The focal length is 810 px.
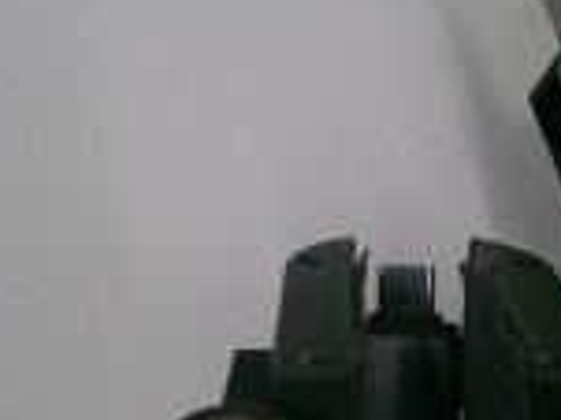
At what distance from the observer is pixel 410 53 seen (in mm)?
150

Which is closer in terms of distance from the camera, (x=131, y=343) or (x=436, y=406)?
(x=436, y=406)

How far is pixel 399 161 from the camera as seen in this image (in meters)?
0.14

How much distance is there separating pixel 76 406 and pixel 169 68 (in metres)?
0.06

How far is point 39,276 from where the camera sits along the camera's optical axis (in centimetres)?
14.1

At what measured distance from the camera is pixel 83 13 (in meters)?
0.16

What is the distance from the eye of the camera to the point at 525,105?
0.473 ft

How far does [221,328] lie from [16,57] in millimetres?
66

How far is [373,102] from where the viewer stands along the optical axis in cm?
14.7

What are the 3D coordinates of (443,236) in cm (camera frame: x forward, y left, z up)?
(13.7, -2.8, -0.5)

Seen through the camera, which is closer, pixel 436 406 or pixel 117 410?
pixel 436 406

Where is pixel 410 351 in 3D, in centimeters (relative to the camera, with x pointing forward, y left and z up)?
(8.7, -1.4, -1.5)

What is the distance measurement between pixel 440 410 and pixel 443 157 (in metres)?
0.06

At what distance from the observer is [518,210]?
138 millimetres

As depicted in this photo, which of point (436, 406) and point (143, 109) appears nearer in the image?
point (436, 406)

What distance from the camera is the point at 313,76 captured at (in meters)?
0.15
